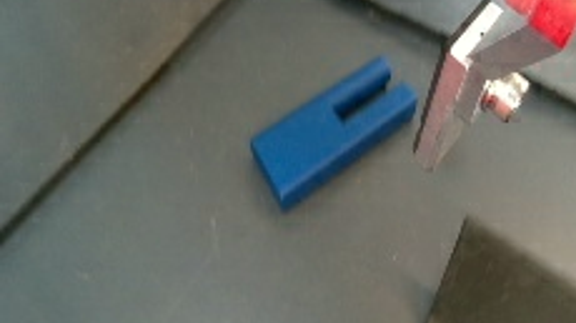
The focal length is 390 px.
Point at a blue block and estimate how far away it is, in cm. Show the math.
Position in the image: (311, 143)
Edges: (267, 175), (402, 85)
Apparent size = √((402 − 267)² + (175 − 85)²) = 162 px
True size ≈ 9.7 cm
Depth = focal length × true size ÷ apparent size = 390 × 9.7 ÷ 162 = 23.4 cm
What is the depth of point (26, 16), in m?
0.22
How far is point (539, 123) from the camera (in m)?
0.26
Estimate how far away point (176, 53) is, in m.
0.28
